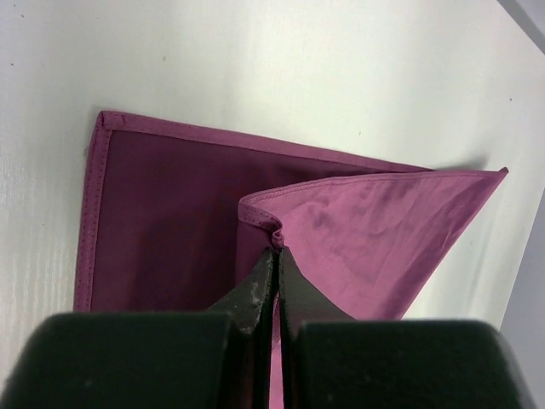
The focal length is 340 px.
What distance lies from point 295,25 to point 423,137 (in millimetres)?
188

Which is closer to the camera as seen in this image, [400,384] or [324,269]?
[400,384]

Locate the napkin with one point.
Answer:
[171,221]

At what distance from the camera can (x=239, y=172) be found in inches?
8.28

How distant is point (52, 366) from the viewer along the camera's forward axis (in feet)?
0.104

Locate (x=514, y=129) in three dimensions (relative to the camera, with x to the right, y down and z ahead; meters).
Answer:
(0.341, -0.111, 0.474)

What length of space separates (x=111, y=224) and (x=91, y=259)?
2.0 cm

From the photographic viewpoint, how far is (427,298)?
0.434 m

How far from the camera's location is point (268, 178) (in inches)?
8.88

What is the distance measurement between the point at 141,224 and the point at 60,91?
7.3 cm

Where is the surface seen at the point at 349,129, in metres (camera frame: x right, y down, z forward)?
(0.057, -0.060, 0.263)

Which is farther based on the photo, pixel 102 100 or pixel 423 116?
pixel 423 116

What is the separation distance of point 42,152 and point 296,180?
15.2 cm

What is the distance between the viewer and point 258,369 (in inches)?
2.39

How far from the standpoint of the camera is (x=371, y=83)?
0.870 ft

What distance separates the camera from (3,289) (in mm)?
151

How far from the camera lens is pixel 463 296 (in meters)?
0.519
